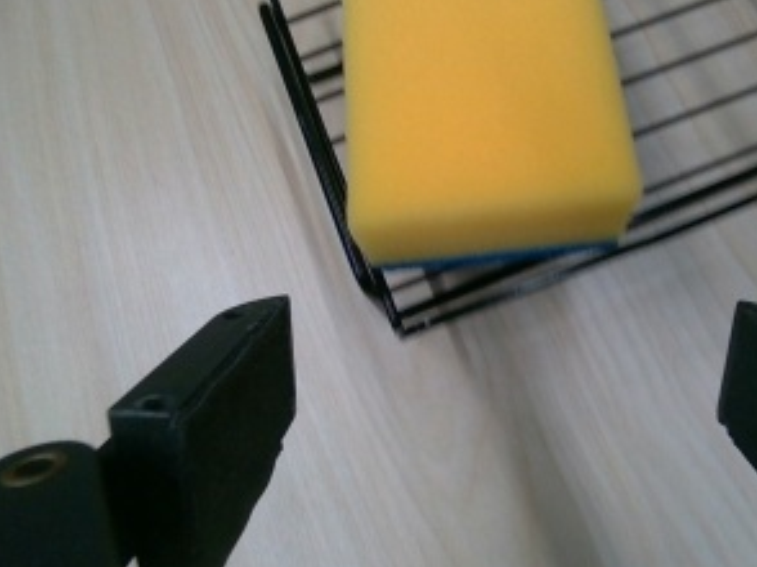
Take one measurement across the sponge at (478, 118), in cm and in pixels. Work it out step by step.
True span ≈ 6.9 cm
Edges: (349, 121), (624, 115)
Span in the image = √((624 - 349)² + (121 - 115)²) = 275 px
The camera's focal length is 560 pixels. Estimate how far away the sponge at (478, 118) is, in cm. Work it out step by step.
Distance from the camera = focal length · true span / span in the image = 560 · 6.9 / 275 = 14.1 cm
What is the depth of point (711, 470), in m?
0.174
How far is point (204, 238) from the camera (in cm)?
20.9
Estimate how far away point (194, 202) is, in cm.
21.3
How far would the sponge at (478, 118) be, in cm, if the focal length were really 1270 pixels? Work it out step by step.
Distance from the camera = focal length · true span / span in the image = 1270 · 6.9 / 275 = 31.9 cm
